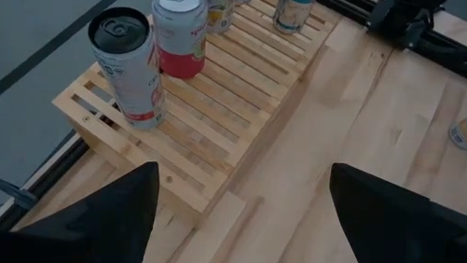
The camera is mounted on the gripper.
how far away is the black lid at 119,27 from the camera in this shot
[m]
about 0.274m
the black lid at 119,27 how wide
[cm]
about 5.3cm
